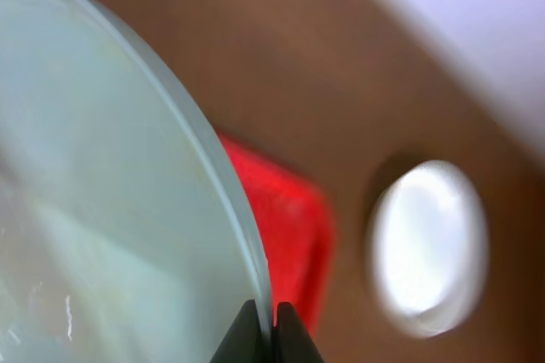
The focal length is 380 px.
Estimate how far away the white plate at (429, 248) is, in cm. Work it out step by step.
True span ≈ 19.5 cm
Edges: (424, 163), (432, 336)
Span in the image = √((432 - 424)² + (336 - 163)²) = 173 px
Depth = focal length · true span / span in the image = 380 · 19.5 / 173 = 42.8 cm
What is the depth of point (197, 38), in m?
0.308
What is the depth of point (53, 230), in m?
0.110
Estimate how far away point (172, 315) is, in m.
0.107
